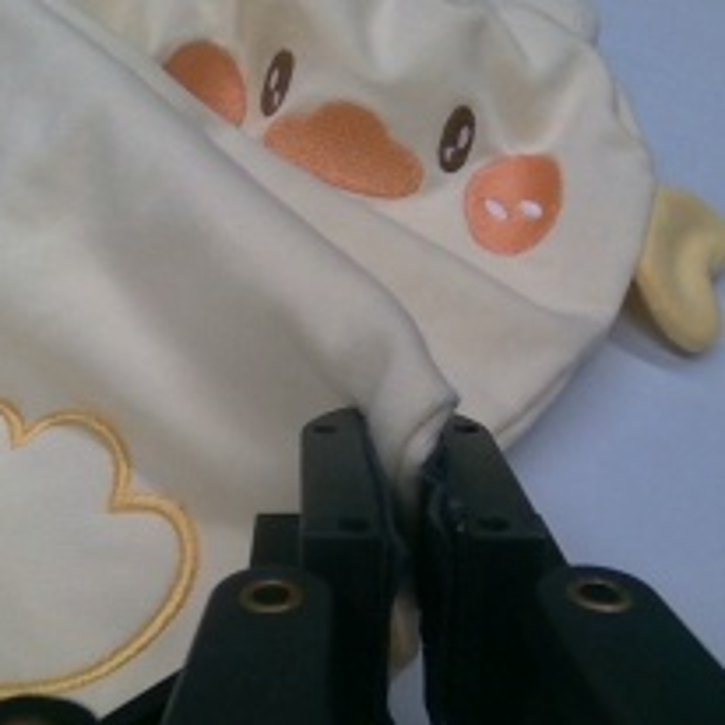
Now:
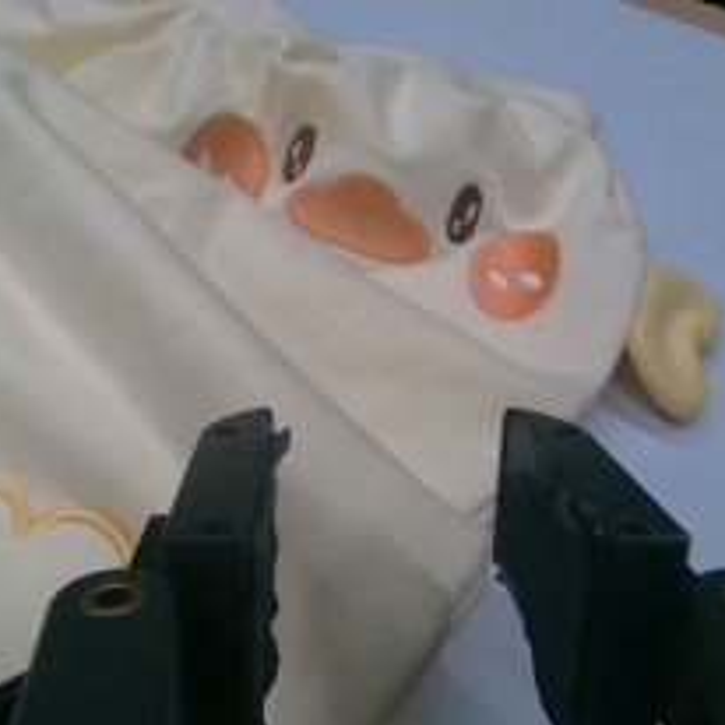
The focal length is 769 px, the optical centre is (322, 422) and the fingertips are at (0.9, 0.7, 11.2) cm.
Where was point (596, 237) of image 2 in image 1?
[600, 159]
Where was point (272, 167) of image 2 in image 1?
[250, 98]
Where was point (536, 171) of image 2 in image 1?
[533, 87]
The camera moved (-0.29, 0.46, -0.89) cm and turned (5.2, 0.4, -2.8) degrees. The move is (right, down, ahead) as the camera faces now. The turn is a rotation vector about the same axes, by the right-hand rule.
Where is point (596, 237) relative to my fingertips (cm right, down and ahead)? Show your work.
Match in image 1: (600, 159)
Lens distortion: small, but the point shifts too little to triangulate reliably
Depth ≈ 20.3 cm
Right of the camera = (x - centre x) × depth / focal length = (596 - 322) × 20.3 / 769 = 7.2 cm
Down from the camera = (y - centre y) × depth / focal length = (237 - 422) × 20.3 / 769 = -4.9 cm
From the fingertips = (right, down, depth) - fingertips = (7.2, -4.9, 20.3) - (0.9, 0.7, 11.2) = (6.3, -5.6, 9.1) cm
Between the fingers? no
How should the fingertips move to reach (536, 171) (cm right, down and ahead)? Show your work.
Match in image 1: (533, 87)
Lens distortion: small
With the camera's turn undone = (533, 87) rotated by (-5.2, -0.4, 2.8) degrees = (534, 178)
Parallax in y = 178 - 171 = 7 px, too small to triangulate
Depth ≈ 21.0 cm
Right of the camera = (x - centre x) × depth / focal length = (536 - 322) × 21.0 / 769 = 5.8 cm
Down from the camera = (y - centre y) × depth / focal length = (171 - 422) × 21.0 / 769 = -6.9 cm
From the fingertips = (right, down, depth) - fingertips = (5.8, -6.9, 21.0) - (0.9, 0.7, 11.2) = (4.9, -7.6, 9.8) cm
Between the fingers? no
